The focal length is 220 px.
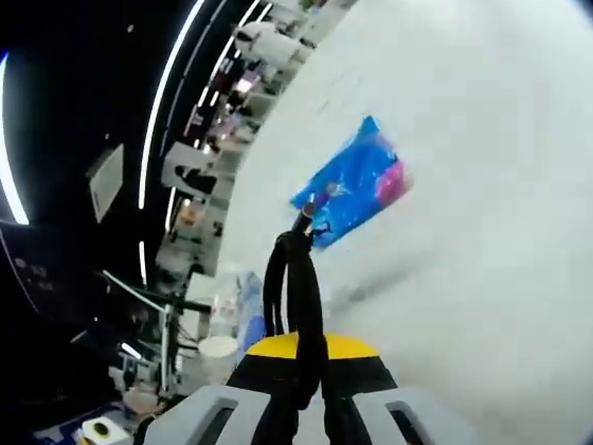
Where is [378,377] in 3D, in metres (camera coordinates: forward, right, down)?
(0.062, 0.029, 0.056)

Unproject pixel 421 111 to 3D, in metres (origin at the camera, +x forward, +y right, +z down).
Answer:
(0.158, 0.110, -0.099)

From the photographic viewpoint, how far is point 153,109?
123.90 inches

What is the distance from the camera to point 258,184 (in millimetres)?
590

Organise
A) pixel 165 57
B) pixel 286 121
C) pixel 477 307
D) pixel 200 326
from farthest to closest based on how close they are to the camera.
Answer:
pixel 165 57, pixel 200 326, pixel 286 121, pixel 477 307

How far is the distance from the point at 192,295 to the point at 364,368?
209.2cm

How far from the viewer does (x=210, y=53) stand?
3884 mm

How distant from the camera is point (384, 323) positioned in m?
0.131

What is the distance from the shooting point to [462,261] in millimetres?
99

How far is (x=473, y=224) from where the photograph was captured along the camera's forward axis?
99 mm

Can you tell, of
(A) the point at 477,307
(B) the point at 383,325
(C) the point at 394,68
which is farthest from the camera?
(C) the point at 394,68

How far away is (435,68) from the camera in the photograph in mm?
149

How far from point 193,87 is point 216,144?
292.1 centimetres

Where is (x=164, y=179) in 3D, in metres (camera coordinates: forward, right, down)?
(4.431, -3.029, -0.985)

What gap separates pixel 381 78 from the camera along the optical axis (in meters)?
0.230

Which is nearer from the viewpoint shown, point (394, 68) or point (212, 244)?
point (394, 68)

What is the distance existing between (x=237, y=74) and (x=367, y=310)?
3.459 metres

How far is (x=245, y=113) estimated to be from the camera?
97.09 inches

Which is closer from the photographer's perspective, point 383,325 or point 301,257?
point 301,257

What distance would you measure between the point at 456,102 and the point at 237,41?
280.3cm

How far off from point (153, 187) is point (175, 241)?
1368mm

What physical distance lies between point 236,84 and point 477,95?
11.224 feet
